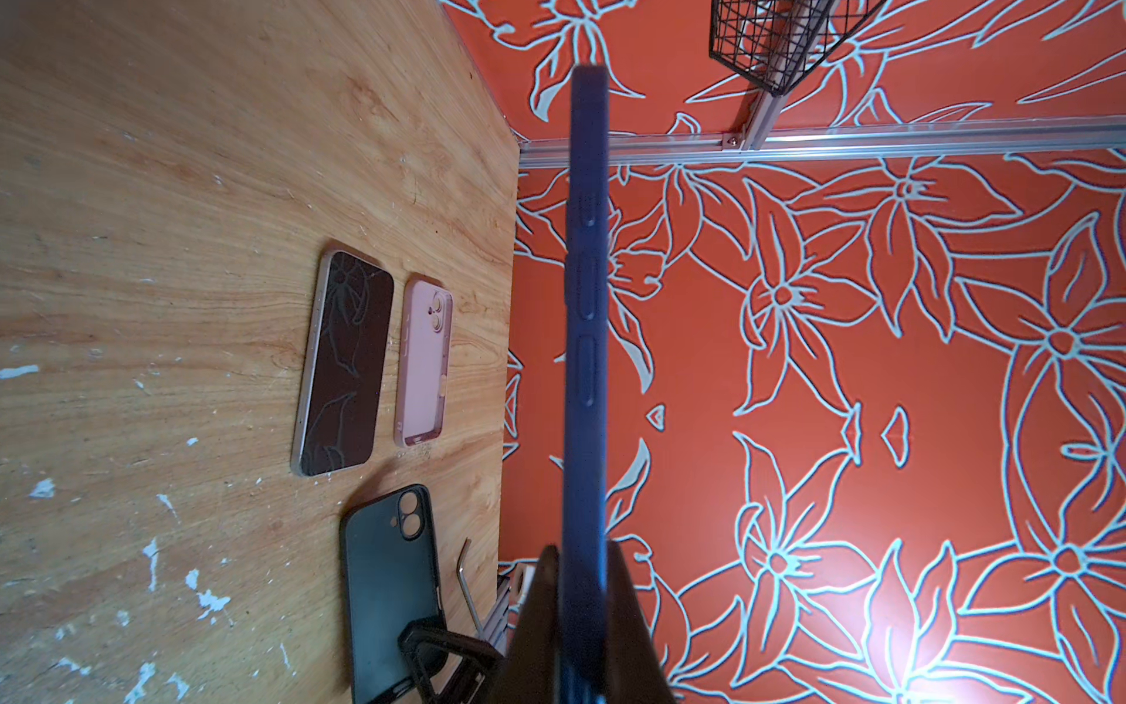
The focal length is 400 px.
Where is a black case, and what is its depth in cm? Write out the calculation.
Location: (393, 580)
Endpoints: (347, 597), (440, 591)
Size in the image = sqrt((440 - 347)^2 + (597 - 591)^2) = 93 px
True size: about 8.4 cm
Depth = focal length * true size / size in the image = 400 * 8.4 / 93 = 36.1 cm
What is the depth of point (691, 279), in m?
0.690
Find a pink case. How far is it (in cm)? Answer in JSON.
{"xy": [428, 301], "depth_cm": 39.7}
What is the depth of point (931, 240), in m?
0.627
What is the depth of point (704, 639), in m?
0.652
